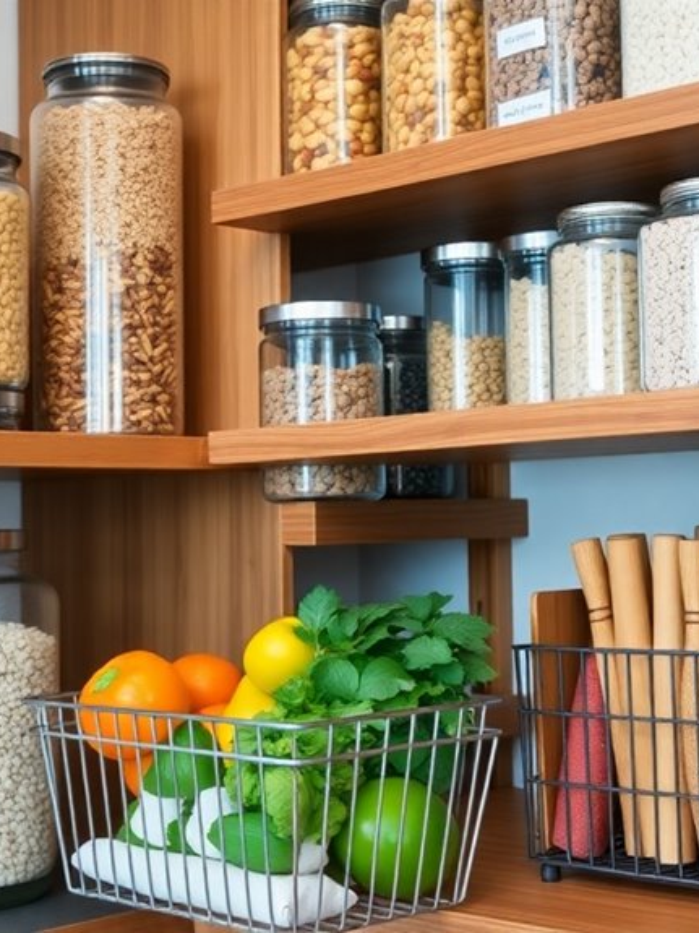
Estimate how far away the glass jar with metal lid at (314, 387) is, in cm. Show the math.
Endpoints: (319, 300), (324, 500)
Actual size ≈ 17.1 cm
Size in the image = sqrt((324 - 319)^2 + (500 - 300)^2) = 200 px
Focal length ≈ 1570 px
Distance = focal length * actual size / size in the image = 1570 * 17.1 / 200 = 134.2 cm
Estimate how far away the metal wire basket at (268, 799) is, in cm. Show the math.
Endpoints: (49, 793), (490, 796)
Actual size ≈ 31.8 cm
Size in the image = sqrt((490 - 49)^2 + (796 - 793)^2) = 441 px
Distance = focal length * actual size / size in the image = 1570 * 31.8 / 441 = 113.2 cm
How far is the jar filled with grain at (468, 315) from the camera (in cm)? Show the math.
Endpoints: (462, 241), (468, 409)
Actual size ≈ 14.2 cm
Size in the image = sqrt((468 - 462)^2 + (409 - 241)^2) = 168 px
Distance = focal length * actual size / size in the image = 1570 * 14.2 / 168 = 132.7 cm
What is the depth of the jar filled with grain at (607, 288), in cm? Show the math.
Endpoints: (603, 202), (590, 397)
Actual size ≈ 14.8 cm
Size in the image = sqrt((603 - 590)^2 + (397 - 202)^2) = 195 px
Distance = focal length * actual size / size in the image = 1570 * 14.8 / 195 = 119.2 cm
